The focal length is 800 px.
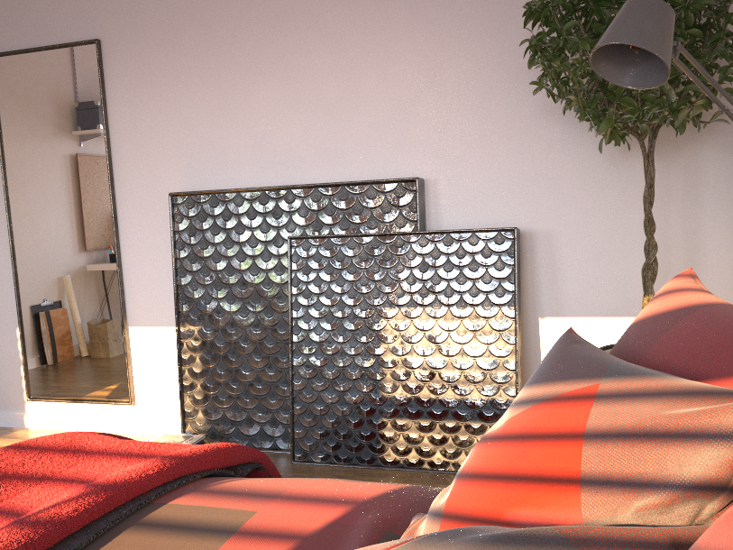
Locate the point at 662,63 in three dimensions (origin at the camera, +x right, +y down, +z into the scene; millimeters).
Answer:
(723, -516, 1967)

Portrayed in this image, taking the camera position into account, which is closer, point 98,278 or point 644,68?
point 644,68

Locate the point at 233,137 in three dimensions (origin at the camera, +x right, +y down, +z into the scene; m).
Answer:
(-0.63, -0.65, 3.81)

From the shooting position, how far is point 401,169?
140 inches

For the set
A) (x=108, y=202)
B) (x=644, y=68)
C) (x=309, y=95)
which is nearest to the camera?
(x=644, y=68)

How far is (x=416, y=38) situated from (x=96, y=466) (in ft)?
7.65

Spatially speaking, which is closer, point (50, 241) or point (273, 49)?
point (273, 49)

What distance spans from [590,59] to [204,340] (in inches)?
96.5

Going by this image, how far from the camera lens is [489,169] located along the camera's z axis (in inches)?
135

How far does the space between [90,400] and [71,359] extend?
0.24 metres

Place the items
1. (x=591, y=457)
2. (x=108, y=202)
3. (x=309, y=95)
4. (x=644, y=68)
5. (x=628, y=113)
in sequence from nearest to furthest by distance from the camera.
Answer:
(x=591, y=457)
(x=644, y=68)
(x=628, y=113)
(x=309, y=95)
(x=108, y=202)

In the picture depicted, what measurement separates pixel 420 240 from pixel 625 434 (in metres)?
2.33

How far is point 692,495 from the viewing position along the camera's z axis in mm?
1005

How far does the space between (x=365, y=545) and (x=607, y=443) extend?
1.73ft

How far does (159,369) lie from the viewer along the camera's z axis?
4102mm

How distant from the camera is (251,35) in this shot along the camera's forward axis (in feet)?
12.2

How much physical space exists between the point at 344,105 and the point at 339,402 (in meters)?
1.33

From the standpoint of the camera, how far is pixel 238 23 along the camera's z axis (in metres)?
3.74

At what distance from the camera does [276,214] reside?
369 cm

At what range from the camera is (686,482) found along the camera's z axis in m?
1.01

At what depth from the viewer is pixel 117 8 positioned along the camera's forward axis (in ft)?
12.9

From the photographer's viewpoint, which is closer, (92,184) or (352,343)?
(352,343)

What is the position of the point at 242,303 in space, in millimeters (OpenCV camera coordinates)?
(-583, 135, 3769)
